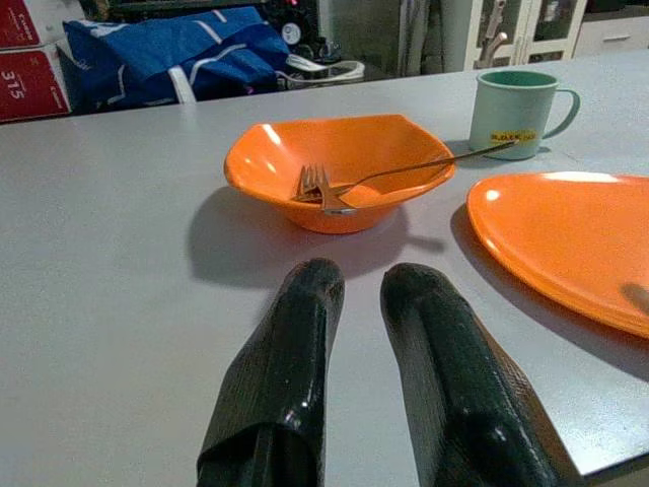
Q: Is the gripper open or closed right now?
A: Open, with a gap.
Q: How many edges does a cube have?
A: A cube has twelve edges.
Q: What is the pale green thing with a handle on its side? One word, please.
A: Mug
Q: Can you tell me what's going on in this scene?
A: A dark two-fingered gripper reaches over a pale tabletop toward an orange bowl with a fork in it. A light green mug stands behind it, and orange plates sit to the right. In the background are a blue bag, red and white boxes, and some cabinets.
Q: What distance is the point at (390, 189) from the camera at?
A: 377 millimetres.
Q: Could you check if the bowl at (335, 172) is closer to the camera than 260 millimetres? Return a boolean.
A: False
